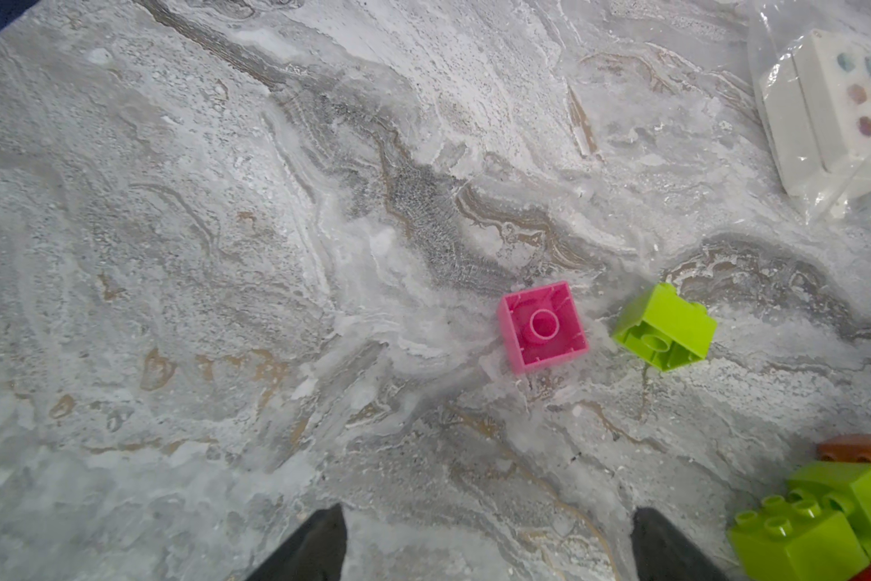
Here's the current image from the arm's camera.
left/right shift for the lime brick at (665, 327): right by 3 inches
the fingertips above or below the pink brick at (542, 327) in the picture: below
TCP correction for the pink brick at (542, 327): right by 1 inch and up by 0 inches
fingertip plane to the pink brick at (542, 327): 4 inches
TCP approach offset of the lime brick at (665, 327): 3 inches
